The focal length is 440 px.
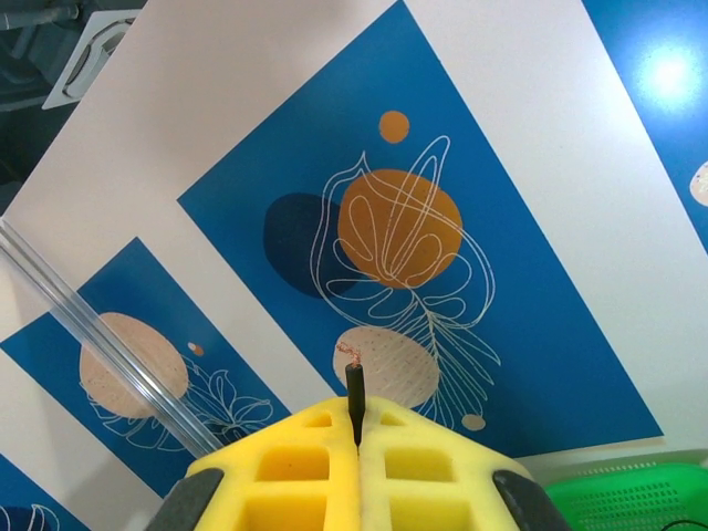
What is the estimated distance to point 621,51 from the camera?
37.7cm

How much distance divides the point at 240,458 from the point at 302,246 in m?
0.541

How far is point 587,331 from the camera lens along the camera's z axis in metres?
0.521

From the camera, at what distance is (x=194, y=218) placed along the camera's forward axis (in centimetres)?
64.8

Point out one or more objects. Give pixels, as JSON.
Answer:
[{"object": "black cable", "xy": [354, 386]}]

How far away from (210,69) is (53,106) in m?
3.181

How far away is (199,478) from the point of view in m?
0.067

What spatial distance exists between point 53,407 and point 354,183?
0.691 metres

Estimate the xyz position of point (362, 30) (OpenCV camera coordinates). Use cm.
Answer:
(1.1, -24.0, 44.1)

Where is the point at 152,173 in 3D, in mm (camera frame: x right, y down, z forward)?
(-292, -135, 632)

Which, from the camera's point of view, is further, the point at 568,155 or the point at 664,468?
the point at 664,468

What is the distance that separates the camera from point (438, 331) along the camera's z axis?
598 millimetres

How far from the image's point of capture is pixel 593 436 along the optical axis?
1.962 feet

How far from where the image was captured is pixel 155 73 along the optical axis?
1.801 ft

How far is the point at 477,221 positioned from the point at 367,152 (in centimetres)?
15.0

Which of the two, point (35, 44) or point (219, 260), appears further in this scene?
point (35, 44)

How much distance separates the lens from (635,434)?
1.878 ft

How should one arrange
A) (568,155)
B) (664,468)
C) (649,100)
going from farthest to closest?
(664,468) → (568,155) → (649,100)
